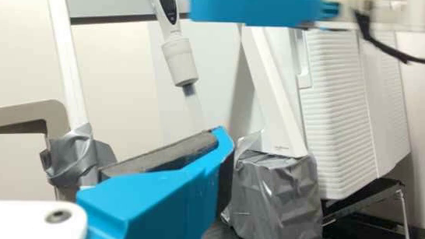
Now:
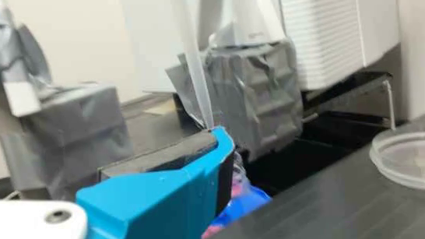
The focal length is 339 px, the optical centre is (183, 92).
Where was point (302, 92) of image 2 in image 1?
[322, 200]
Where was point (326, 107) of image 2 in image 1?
[344, 213]
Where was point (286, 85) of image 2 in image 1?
[308, 194]
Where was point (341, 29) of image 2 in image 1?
[356, 145]
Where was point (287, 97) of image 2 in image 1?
[309, 206]
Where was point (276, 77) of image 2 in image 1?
[299, 187]
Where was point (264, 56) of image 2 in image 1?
[289, 168]
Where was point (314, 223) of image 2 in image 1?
out of view
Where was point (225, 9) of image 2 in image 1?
[253, 117]
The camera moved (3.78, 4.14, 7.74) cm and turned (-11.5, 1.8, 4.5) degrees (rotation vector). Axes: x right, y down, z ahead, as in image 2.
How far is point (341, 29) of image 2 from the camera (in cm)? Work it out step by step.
Match in image 1: (356, 145)
Lens distortion: small
Corrected for the turn = (356, 145) rotated by (11.5, -1.8, -4.5) degrees = (343, 63)
Disparity in y = 63 - 29 = 34 px
Pixels from centre = 63 - 92 = -29 px
Depth = (focal length * move down - pixels from centre * move ahead) / disparity = (339 * 4.14 - (-29) * 7.74) / 34 = (1403.46 - (-224.46)) / 34 = 1627.92 / 34 = 47.9 cm
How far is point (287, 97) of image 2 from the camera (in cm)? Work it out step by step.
Match in image 1: (309, 206)
Lens distortion: small
Corrected for the turn = (309, 206) rotated by (11.5, -1.8, -4.5) degrees = (297, 124)
Disparity in y = 124 - 97 = 27 px
Pixels from centre = 124 - 92 = 32 px
Depth = (focal length * move down - pixels from centre * move ahead) / disparity = (339 * 4.14 - 32 * 7.74) / 27 = (1403.46 - 247.68) / 27 = 1155.78 / 27 = 42.8 cm
